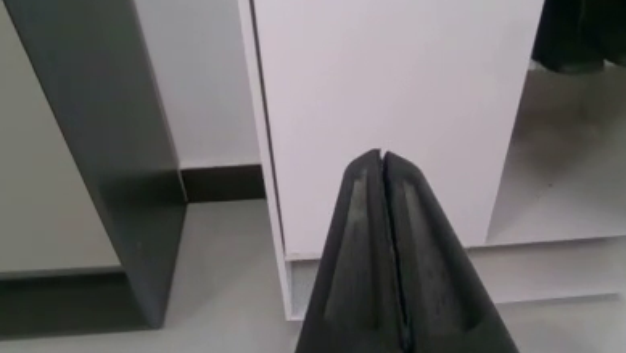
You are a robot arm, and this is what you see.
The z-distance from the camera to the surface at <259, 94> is 515 millimeters.
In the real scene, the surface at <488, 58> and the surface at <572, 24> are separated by 189 millimeters, point to point.
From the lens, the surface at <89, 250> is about 644 millimeters away.
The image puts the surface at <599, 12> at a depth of 615 millimeters.
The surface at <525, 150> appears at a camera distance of 793 millimeters.
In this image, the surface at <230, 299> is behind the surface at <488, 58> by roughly 300 millimeters.
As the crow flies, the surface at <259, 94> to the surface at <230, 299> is 388 millimeters.
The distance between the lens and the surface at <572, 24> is 606 millimeters.
